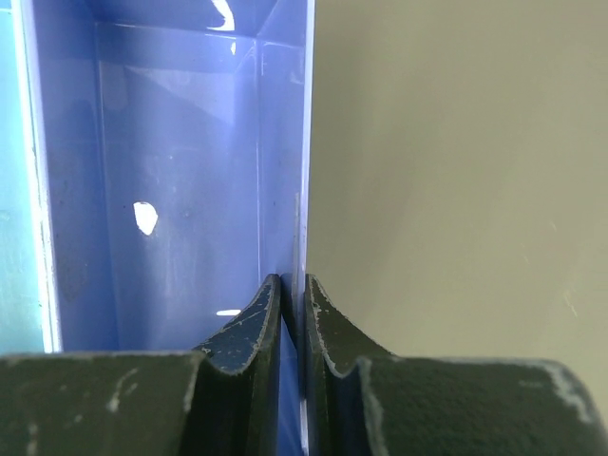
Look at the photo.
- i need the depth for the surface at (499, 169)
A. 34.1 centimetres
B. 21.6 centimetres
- B.
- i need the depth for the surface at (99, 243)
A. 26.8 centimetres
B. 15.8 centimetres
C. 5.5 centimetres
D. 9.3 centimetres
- B.
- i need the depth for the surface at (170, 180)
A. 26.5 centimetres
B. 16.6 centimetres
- B.
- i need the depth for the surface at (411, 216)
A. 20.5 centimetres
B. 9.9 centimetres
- A.
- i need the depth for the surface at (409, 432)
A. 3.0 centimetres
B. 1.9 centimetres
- A.
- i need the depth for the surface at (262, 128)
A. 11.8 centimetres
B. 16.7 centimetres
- B.
